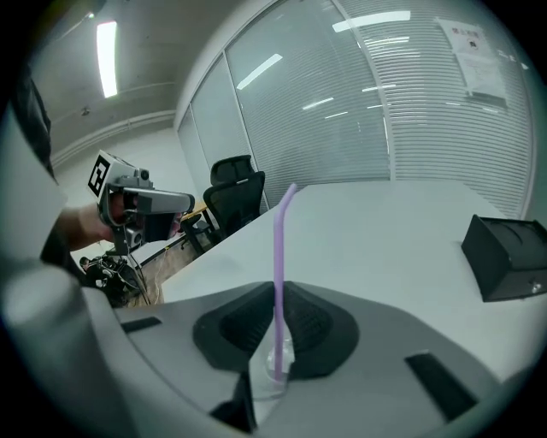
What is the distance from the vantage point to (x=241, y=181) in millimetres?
828

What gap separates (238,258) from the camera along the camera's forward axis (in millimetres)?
350

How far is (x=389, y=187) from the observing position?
0.504 m

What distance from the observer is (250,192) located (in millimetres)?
952

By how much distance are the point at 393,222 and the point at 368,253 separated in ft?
0.503

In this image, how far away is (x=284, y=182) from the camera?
109.9 centimetres

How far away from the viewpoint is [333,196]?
57.9 centimetres

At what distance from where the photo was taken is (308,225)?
41.8cm

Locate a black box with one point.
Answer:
(509, 256)

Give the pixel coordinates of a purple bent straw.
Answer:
(279, 256)

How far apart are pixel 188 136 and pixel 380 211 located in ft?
9.374

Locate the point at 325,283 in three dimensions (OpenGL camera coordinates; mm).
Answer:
(86, -122, -213)

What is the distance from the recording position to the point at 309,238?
0.354m

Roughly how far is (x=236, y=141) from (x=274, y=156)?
0.522 meters

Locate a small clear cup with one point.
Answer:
(272, 373)

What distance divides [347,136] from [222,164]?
0.782 meters

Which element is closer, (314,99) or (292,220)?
(292,220)

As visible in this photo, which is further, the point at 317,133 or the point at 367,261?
the point at 317,133

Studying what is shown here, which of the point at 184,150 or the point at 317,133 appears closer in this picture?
the point at 317,133

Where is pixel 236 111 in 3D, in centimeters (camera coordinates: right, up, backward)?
(-40.4, 102.1, -101.0)
